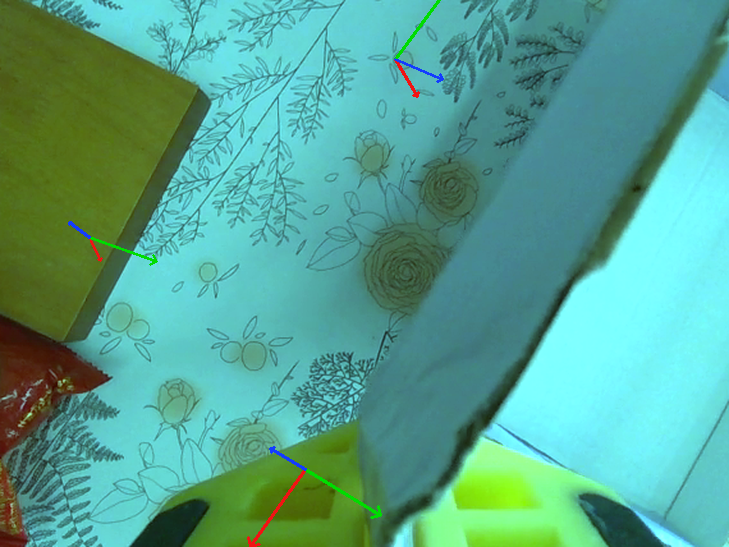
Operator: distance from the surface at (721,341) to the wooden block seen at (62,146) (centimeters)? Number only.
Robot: 30.6
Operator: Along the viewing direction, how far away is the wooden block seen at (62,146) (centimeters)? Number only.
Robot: 20.8
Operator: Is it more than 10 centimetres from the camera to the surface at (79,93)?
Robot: Yes.
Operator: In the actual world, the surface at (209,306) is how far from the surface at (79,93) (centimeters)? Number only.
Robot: 10.3
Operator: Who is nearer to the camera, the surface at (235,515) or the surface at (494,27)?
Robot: surface at (235,515)
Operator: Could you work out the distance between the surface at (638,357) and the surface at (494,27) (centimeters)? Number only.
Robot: 16.9
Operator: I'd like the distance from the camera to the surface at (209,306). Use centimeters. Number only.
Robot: 22.4
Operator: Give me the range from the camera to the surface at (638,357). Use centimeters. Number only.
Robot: 22.6
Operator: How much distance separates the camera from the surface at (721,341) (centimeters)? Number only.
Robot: 22.7
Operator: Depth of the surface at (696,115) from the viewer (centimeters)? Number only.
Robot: 23.1
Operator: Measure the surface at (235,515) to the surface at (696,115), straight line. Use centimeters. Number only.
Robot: 26.5
